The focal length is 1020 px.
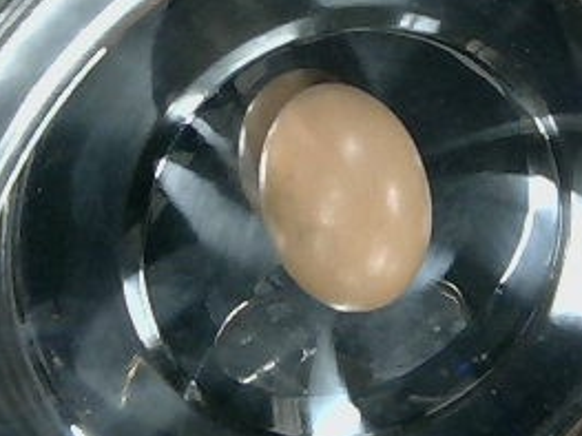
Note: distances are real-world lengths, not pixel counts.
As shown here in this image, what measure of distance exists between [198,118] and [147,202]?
0.088ft

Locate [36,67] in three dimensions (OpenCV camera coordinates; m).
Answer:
(-0.043, -0.025, 0.173)

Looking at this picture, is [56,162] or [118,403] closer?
[56,162]

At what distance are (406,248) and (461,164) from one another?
5.8cm

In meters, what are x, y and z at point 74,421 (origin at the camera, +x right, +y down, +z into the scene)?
(-0.057, 0.053, 0.279)

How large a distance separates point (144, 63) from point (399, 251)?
79mm

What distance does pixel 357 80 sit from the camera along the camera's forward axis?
0.281 metres

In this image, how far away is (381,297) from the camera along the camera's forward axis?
0.253 m

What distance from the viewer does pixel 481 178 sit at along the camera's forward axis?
29.9cm

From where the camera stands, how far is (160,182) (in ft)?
0.913

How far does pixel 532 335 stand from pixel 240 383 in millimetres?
90

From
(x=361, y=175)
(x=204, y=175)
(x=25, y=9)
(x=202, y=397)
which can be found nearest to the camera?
(x=25, y=9)

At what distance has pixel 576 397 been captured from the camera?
310 millimetres

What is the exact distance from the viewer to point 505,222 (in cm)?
30.5

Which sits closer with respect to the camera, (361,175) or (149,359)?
(361,175)

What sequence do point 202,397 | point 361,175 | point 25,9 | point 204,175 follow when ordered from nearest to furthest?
1. point 25,9
2. point 361,175
3. point 204,175
4. point 202,397

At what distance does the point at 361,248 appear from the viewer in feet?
0.801

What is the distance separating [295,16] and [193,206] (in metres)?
0.059

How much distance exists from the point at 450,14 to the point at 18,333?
14.0 centimetres

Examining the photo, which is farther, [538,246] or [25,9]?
[538,246]

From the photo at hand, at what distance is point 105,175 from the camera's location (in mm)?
269

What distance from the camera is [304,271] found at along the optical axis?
0.251 m

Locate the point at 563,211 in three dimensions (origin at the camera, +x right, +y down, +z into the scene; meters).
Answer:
(0.082, -0.002, 0.305)
